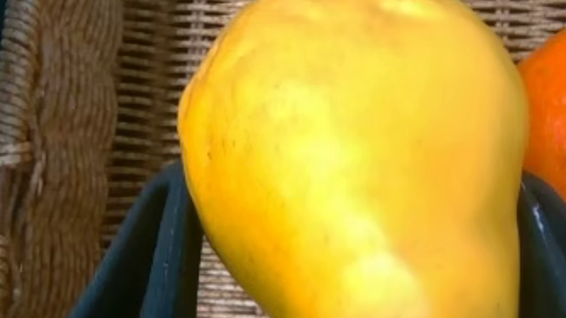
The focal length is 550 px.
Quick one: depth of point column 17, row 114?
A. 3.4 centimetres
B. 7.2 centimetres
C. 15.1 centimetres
C.
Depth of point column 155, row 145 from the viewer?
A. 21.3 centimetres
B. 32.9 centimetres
A.
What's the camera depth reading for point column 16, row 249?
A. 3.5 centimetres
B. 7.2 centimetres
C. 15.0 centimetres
C.
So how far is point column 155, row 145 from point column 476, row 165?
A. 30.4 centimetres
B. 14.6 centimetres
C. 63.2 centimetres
B.
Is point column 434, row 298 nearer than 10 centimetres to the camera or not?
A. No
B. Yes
B.
